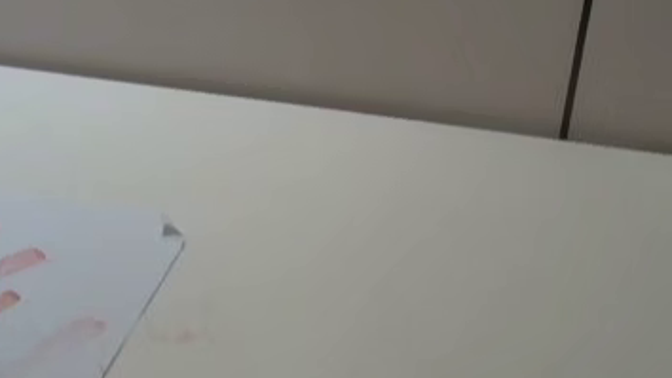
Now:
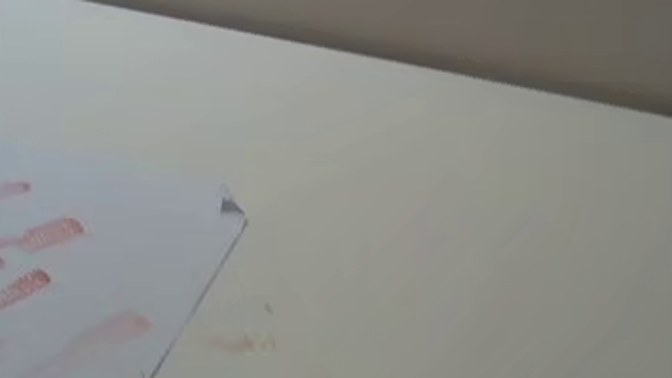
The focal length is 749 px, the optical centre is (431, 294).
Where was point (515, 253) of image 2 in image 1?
[409, 253]
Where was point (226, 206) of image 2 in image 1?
[167, 230]
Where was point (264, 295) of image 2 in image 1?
[200, 298]
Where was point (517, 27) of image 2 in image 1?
[409, 72]
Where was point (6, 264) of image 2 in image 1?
out of view
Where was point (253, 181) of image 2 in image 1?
[188, 210]
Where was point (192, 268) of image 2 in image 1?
[139, 281]
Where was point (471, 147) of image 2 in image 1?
[372, 171]
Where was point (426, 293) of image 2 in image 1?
[334, 288]
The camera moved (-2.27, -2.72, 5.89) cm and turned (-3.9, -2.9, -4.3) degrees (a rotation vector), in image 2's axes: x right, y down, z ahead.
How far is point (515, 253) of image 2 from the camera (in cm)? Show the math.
In image 1: (409, 253)
Lens distortion: small
With the camera's turn undone = (409, 253) rotated by (3.9, 2.9, 4.3) degrees = (452, 202)
Parallax in x = 452 - 515 = -63 px
Pixels from centre = 452 - 431 = 21 px
Depth = (focal length * move right - pixels from centre * move ahead) / parallax = (749 * (-2.27) - 21 * 5.89) / (-63) = (-1700.23 - 123.69) / (-63) = -1823.92 / (-63) = 29.0 cm
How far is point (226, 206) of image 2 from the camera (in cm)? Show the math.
In image 1: (167, 230)
Lens distortion: small
With the camera's turn undone = (167, 230) rotated by (3.9, 2.9, 4.3) degrees = (214, 162)
Parallax in y = 162 - 206 = -44 px
Pixels from centre = 162 - 294 = -132 px
Depth = (focal length * move down - pixels from centre * move ahead) / parallax = (749 * (-2.72) - (-132) * 5.89) / (-44) = (-2037.28 - (-777.48)) / (-44) = -1259.8 / (-44) = 28.6 cm
